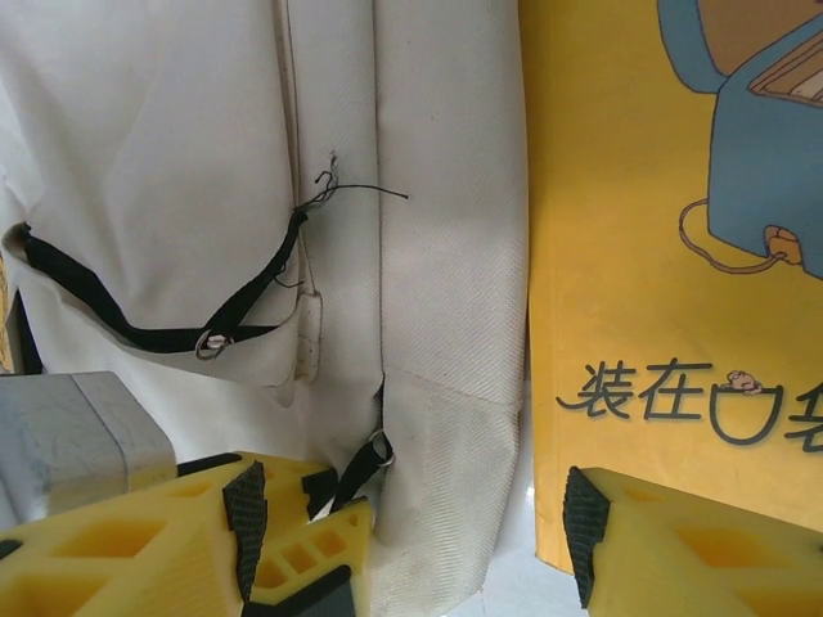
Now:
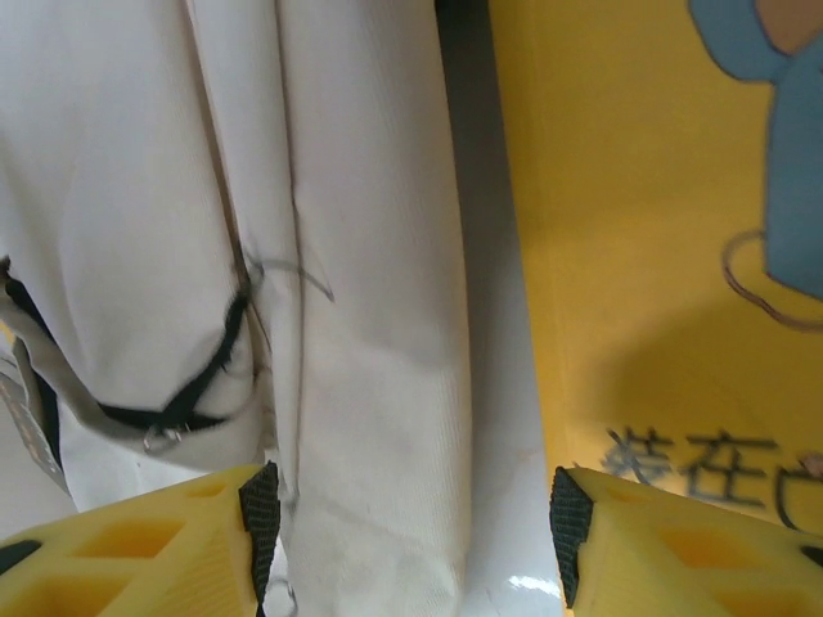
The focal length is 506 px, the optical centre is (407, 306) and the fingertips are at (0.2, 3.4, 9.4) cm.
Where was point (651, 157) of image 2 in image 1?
[631, 144]
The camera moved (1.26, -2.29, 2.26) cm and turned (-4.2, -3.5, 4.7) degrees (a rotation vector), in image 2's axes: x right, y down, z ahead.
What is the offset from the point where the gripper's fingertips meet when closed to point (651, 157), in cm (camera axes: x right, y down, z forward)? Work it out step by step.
Match in image 1: (631, 144)
Lens distortion: small
Corrected for the turn = (631, 144) rotated by (4.2, 3.5, -4.7) degrees = (660, 76)
Parallax in y = 76 - 157 = -81 px
Pixels from centre = 76 - 306 = -230 px
Depth = (focal length * move down - pixels from centre * move ahead) / parallax = (506 * (-2.29) - (-230) * 2.26) / (-81) = (-1158.74 - (-519.8)) / (-81) = -638.94 / (-81) = 7.9 cm
Right of the camera = (x - centre x) * depth / focal length = (651 - 407) * 7.9 / 506 = 3.8 cm
Down from the camera = (y - centre y) * depth / focal length = (157 - 306) * 7.9 / 506 = -2.3 cm
From the fingertips = (right, down, depth) - fingertips = (3.8, -2.3, 7.9) - (0.2, 3.4, 9.4) = (3.6, -5.7, -1.5) cm
Between the fingers? no
